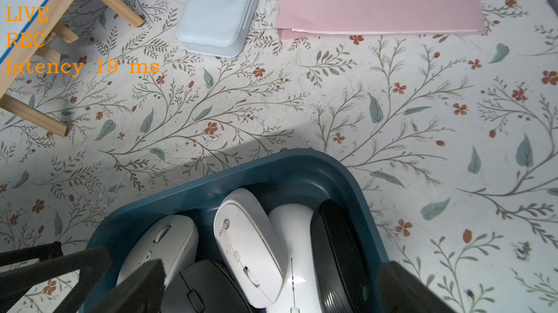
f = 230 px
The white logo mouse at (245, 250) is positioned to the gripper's left.
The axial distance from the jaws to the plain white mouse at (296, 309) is 1.8 inches.
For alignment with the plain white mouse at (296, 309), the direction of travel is right.
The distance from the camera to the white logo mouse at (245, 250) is 7.1 inches.
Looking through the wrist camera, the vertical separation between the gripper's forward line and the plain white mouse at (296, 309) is 4.2 inches down.
